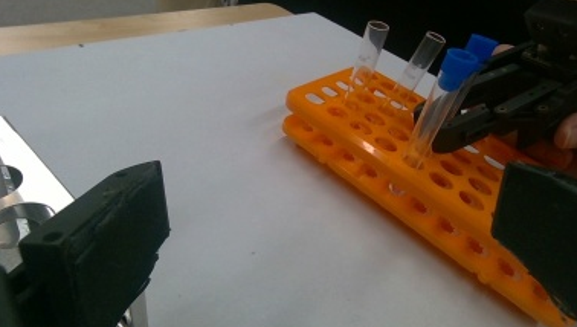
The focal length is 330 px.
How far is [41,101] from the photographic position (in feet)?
0.859

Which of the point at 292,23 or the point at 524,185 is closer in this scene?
the point at 524,185

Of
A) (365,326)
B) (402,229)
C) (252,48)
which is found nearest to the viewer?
(365,326)

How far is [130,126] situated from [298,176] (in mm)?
140

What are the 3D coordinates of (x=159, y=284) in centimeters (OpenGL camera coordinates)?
(-6.9, -6.5, -17.7)

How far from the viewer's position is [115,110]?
10.80 inches

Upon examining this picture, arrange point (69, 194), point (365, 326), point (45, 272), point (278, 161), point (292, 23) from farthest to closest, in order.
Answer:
point (292, 23) → point (278, 161) → point (365, 326) → point (69, 194) → point (45, 272)

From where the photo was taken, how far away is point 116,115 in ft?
0.889

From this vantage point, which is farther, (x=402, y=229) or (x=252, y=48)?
(x=252, y=48)

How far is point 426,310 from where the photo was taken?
20.2 centimetres

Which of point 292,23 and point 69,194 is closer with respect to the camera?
point 69,194

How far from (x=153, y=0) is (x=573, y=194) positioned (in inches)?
100.37

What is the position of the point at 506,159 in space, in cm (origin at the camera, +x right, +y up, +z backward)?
(17.8, 0.3, -26.6)

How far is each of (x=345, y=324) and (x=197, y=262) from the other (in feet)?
0.300

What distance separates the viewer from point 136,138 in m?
0.256

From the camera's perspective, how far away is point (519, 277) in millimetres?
203

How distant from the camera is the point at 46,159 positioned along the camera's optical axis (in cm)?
22.2

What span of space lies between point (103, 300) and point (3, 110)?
0.260m

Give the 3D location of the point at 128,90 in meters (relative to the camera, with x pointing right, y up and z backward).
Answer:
(-0.143, 0.065, -0.298)

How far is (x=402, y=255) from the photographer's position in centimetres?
22.9

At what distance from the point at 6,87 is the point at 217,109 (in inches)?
6.44

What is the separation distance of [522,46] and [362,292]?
0.226 m

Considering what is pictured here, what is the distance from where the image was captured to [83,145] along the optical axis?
0.779ft
